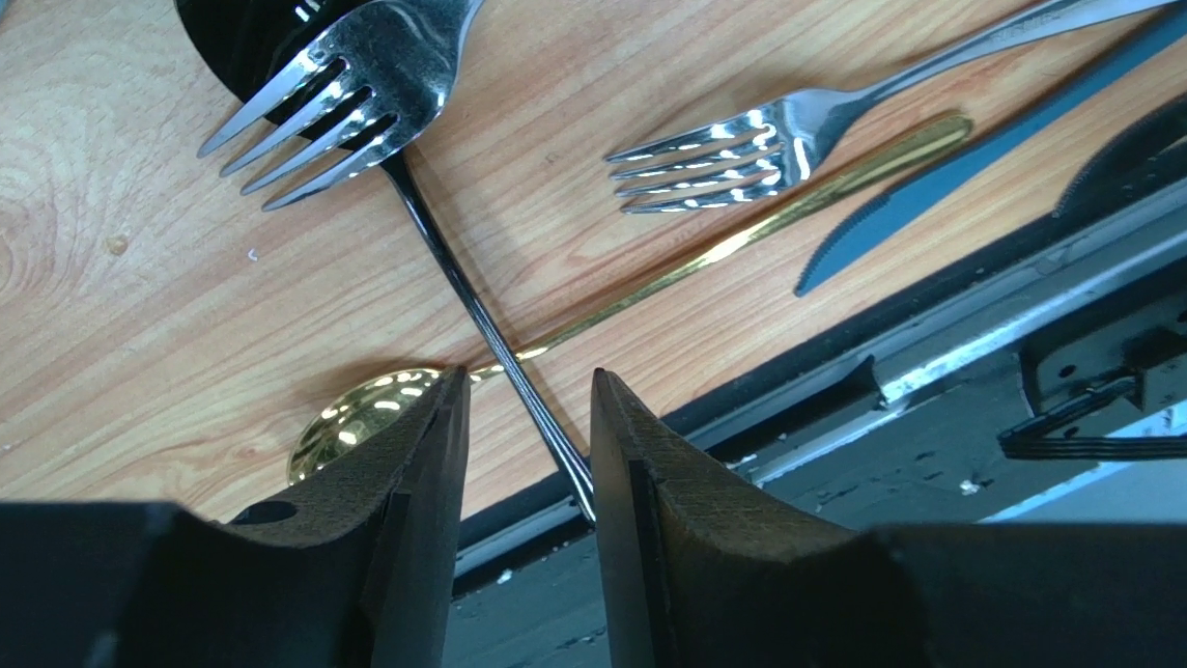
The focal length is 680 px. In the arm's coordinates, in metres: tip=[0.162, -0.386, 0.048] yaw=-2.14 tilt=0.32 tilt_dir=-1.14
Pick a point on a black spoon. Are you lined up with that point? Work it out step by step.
Black spoon: at (465, 294)
Spot straight below the gripper: (503, 282)
Gap right in the picture ~ -0.010 m
Gap up in the picture ~ -0.001 m
Picture right, in the arm's axes = (cos(yaw), sin(yaw)) = (cos(-2.14), sin(-2.14)) = (-0.539, -0.842)
Picture up, in the arm's axes = (-sin(yaw), cos(yaw)) = (0.842, -0.539)
Move = gap right * picture right + gap up * picture up = -0.010 * (-0.539, -0.842) + (-0.001) * (0.842, -0.539) = (0.005, 0.009) m
New position = tip + move = (0.162, -0.386) + (0.005, 0.009) = (0.167, -0.377) m
Distance to move = sqrt(0.005**2 + 0.009**2) = 0.010 m
Lined up (within 0.02 m)? 0.010 < 0.02, so yes
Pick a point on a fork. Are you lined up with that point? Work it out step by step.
Fork: at (343, 85)
Spot straight below the gripper: (503, 282)
Gap right in the picture ~ -0.033 m
Gap up in the picture ~ 0.059 m
Picture right, in the arm's axes = (cos(yaw), sin(yaw)) = (cos(-2.14), sin(-2.14)) = (-0.539, -0.842)
Picture up, in the arm's axes = (-sin(yaw), cos(yaw)) = (0.842, -0.539)
Move = gap right * picture right + gap up * picture up = -0.033 * (-0.539, -0.842) + 0.059 * (0.842, -0.539) = (0.067, -0.004) m
New position = tip + move = (0.162, -0.386) + (0.067, -0.004) = (0.229, -0.390) m
Distance to move = sqrt(0.067**2 + (-0.004)**2) = 0.067 m
Lined up (within 0.02 m)? 0.067 >= 0.02, so no
